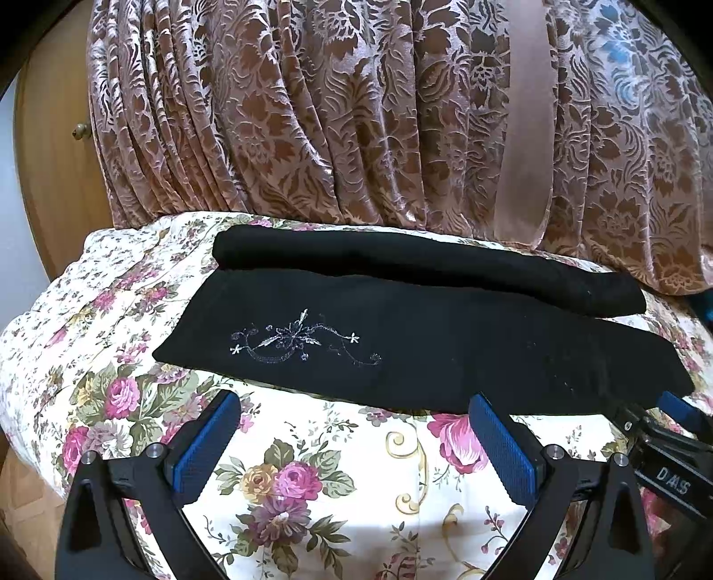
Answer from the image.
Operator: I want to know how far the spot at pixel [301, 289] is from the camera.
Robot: around 13.1 inches
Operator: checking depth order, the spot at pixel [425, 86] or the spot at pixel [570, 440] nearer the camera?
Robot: the spot at pixel [570, 440]
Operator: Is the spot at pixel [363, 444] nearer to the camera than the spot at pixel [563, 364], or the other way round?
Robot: the spot at pixel [363, 444]
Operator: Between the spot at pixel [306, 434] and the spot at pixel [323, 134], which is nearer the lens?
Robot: the spot at pixel [306, 434]
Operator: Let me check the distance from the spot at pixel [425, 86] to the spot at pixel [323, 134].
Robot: around 8.3 inches
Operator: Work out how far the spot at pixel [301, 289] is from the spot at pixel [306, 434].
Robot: around 7.3 inches
